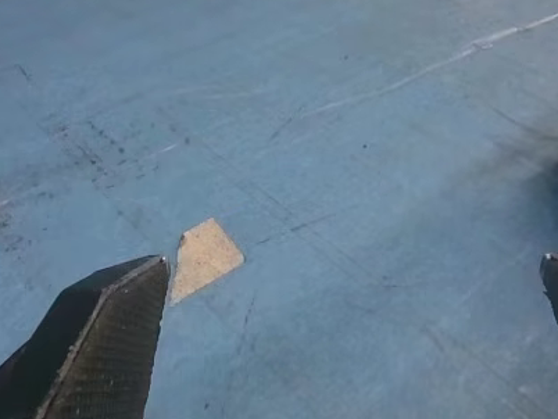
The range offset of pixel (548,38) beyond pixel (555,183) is 80mm.
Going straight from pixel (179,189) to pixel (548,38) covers 211mm.
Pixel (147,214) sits 200mm from the camera.
